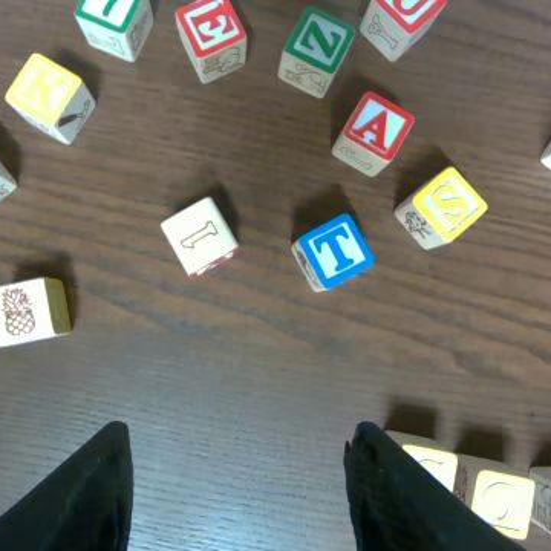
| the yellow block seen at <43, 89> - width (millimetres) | 29 |
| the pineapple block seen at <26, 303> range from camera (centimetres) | 24.7 |
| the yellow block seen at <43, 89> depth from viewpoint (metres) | 0.256 |
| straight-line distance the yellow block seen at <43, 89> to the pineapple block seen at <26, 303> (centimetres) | 11.1 |
